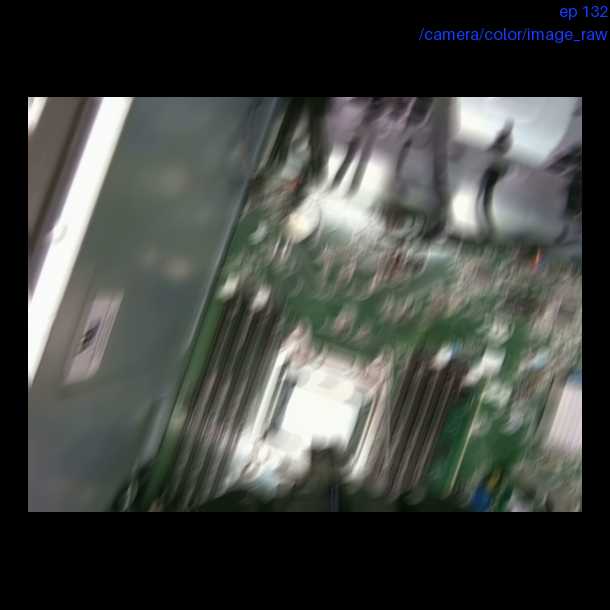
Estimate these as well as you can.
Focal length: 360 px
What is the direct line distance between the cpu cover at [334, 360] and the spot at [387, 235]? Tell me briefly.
Just about 8.8 cm.
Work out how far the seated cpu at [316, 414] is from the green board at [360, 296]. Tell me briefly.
Around 8.0 cm.
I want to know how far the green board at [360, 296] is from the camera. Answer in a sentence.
I'd estimate 23.0 cm.
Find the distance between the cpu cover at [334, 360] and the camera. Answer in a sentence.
It's roughly 22.4 cm from the lens.
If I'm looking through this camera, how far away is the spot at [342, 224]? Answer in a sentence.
I'd estimate 23.2 cm.
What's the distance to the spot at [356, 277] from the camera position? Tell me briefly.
Close to 23.1 cm.
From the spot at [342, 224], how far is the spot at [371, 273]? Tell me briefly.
Straight line: 3.7 cm.
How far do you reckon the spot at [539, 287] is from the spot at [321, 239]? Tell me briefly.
Around 14.5 cm, point to point.
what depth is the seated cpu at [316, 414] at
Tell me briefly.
Around 22.0 cm.
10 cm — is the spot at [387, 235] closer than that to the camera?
No.
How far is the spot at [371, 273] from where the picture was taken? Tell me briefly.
Roughly 23.1 cm from the viewpoint.
